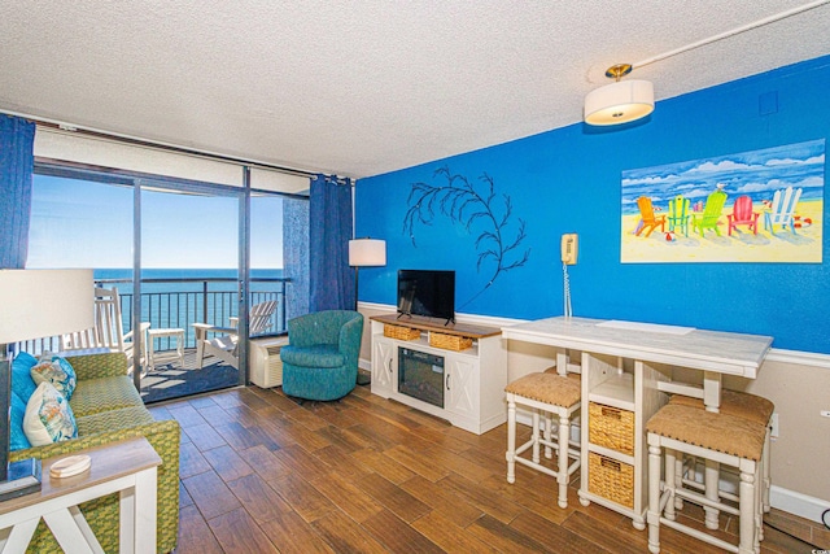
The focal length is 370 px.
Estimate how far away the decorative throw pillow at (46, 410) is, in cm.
165.9
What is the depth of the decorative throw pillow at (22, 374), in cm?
215.8
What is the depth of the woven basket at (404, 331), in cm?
372.1
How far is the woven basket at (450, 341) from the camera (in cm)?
328.3
